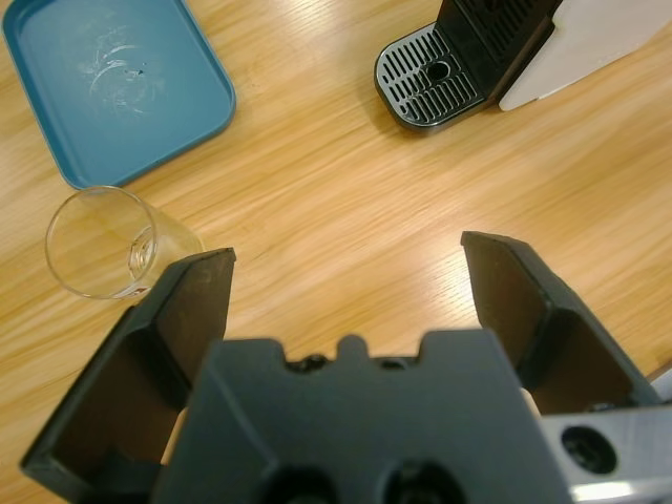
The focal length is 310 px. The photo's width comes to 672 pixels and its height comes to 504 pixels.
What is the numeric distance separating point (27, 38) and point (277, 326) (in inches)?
15.12

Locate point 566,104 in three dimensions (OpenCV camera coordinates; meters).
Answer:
(0.211, -0.159, 0.292)

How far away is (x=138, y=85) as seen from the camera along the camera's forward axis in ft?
0.940

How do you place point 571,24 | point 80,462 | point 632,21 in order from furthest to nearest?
point 632,21 > point 571,24 > point 80,462

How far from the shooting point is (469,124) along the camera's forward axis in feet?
0.947

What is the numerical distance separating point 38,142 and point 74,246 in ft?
0.504

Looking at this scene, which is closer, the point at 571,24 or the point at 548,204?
the point at 571,24

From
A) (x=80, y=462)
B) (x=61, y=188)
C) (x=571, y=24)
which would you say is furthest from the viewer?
(x=61, y=188)

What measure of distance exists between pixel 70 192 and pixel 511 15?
0.378 metres

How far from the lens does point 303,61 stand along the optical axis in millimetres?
292

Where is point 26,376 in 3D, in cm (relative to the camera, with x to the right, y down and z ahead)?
(-27.6, 9.1, 26.3)

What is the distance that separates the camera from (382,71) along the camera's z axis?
266 mm

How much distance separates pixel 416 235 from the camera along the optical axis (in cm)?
27.9

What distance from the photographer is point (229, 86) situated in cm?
27.8

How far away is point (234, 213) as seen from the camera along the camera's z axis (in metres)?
0.278

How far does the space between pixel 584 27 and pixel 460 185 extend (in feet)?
0.424

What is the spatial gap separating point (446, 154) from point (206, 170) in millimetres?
219

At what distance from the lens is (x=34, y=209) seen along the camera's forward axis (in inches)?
10.87

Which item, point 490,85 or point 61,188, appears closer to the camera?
point 490,85

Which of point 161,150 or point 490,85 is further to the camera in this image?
point 161,150

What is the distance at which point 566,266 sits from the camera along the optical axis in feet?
0.912

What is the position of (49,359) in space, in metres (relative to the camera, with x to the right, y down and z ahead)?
(-0.254, 0.076, 0.265)

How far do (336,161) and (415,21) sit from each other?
159 millimetres
